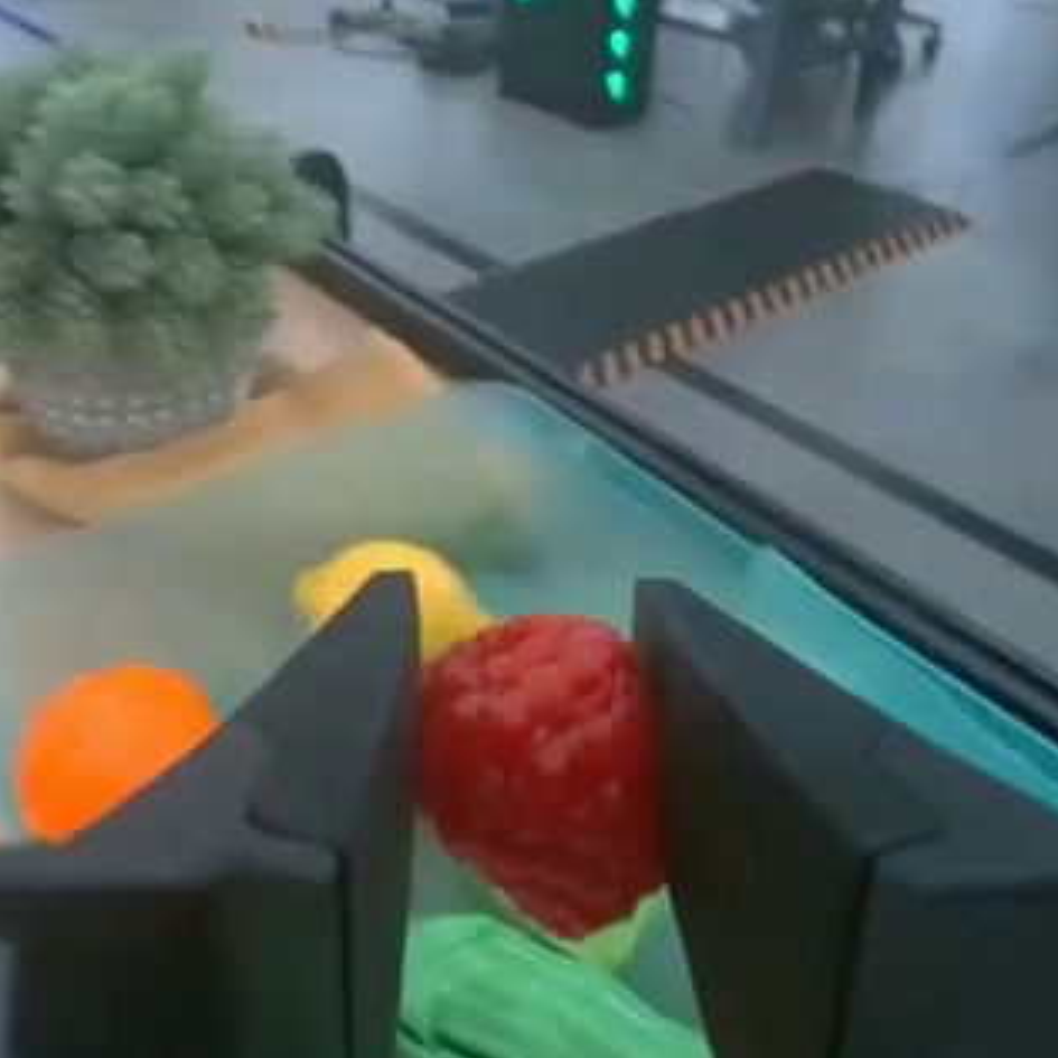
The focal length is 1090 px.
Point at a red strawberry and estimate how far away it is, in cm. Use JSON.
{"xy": [532, 750], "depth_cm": 9.1}
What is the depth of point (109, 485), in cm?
38.9
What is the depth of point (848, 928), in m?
0.061
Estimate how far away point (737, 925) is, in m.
0.077
